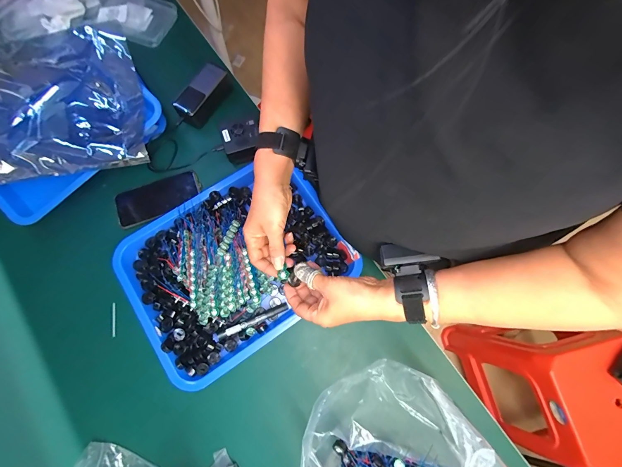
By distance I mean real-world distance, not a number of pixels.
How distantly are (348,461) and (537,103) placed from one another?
0.507m

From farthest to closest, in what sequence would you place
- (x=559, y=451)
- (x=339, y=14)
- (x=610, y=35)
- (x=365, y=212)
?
(x=559, y=451)
(x=365, y=212)
(x=339, y=14)
(x=610, y=35)

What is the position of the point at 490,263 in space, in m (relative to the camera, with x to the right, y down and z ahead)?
(0.183, 0.031, 0.297)

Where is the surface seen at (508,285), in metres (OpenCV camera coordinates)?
(0.187, 0.049, 0.276)

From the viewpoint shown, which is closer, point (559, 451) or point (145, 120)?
point (145, 120)

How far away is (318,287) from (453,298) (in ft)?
0.506

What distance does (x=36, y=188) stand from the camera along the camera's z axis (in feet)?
1.660

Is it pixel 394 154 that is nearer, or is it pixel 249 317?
pixel 394 154

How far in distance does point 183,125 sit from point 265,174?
34.9 centimetres

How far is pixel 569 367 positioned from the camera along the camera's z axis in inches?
30.62

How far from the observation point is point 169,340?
19.17 inches

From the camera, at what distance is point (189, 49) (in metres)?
0.747

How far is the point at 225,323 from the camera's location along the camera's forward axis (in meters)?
0.497

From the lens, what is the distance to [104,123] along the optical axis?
1.770 ft

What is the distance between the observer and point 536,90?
150mm

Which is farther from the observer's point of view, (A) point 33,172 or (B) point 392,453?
(A) point 33,172

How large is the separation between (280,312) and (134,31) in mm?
716

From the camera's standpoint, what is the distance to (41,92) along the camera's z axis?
49.8 centimetres

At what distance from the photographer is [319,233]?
0.554 metres

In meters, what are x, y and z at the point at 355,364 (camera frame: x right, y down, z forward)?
(0.080, 0.235, 0.520)

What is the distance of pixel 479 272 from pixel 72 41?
2.472 ft

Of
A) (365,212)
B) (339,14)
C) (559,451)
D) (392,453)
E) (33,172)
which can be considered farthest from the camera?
(559,451)

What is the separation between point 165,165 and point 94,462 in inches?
20.78
